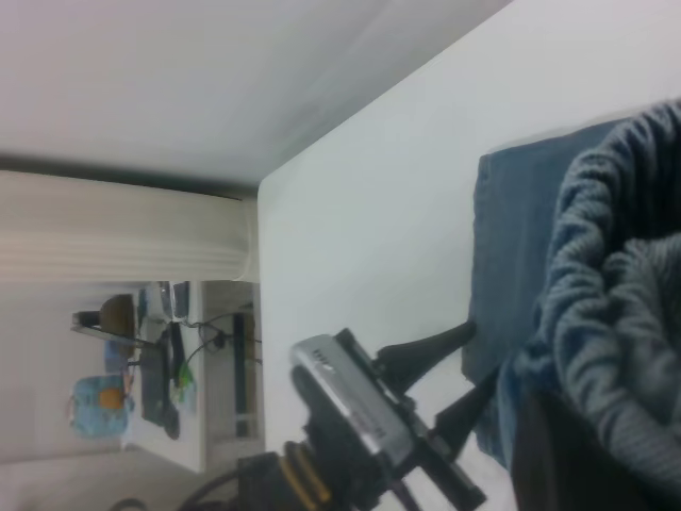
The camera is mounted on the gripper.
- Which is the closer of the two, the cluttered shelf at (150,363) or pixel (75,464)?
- The cluttered shelf at (150,363).
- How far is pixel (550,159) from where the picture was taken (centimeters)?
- 46.5 cm.
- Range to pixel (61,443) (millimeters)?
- 3172 mm.
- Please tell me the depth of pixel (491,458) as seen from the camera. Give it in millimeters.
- 537 mm.
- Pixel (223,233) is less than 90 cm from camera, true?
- No.
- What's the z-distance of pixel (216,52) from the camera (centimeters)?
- 69.1 cm.
